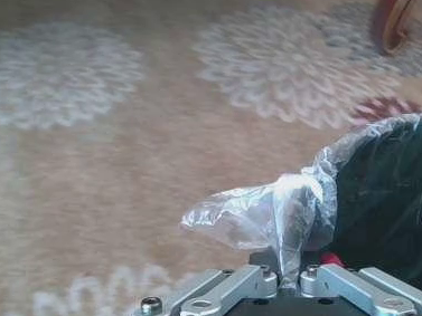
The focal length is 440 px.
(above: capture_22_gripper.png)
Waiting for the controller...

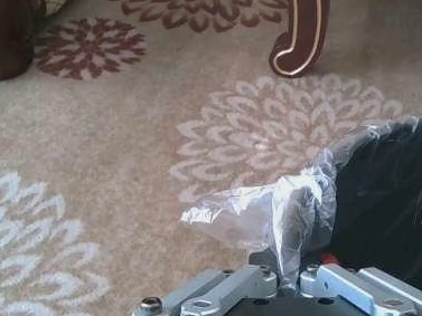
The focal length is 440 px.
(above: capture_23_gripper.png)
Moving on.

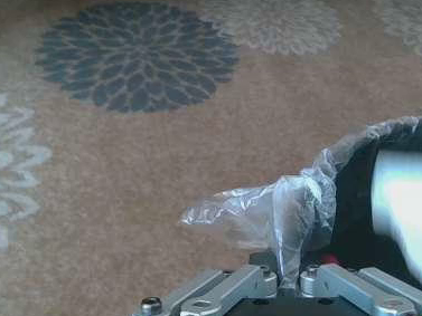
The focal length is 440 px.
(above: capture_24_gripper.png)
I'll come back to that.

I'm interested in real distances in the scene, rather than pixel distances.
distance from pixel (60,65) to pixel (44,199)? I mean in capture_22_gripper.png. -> Roughly 32.6 cm
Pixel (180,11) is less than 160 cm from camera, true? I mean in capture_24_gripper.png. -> Yes
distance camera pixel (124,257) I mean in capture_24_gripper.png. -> Roughly 57.1 cm
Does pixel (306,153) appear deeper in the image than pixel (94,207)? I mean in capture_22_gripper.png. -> Yes
